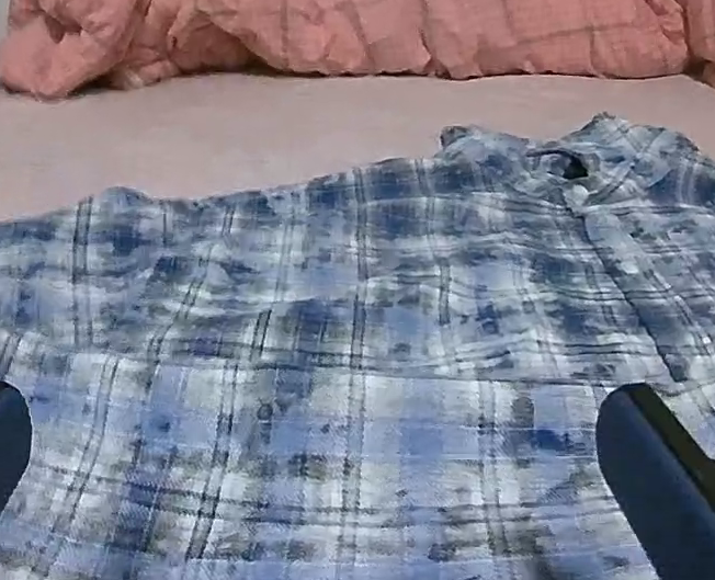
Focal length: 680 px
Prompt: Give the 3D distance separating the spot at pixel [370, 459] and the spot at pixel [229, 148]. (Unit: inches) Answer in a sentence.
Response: The spot at pixel [370, 459] and the spot at pixel [229, 148] sit about 15.6 inches from each other.

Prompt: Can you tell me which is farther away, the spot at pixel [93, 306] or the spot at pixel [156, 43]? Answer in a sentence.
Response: Of the pair the spot at pixel [93, 306] and the spot at pixel [156, 43], the one farther out is the spot at pixel [156, 43].

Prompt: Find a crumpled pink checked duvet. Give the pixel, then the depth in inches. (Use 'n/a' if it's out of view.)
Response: [476, 8], 30.2 inches

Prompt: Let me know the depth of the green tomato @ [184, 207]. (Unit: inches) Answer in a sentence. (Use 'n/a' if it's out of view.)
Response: n/a

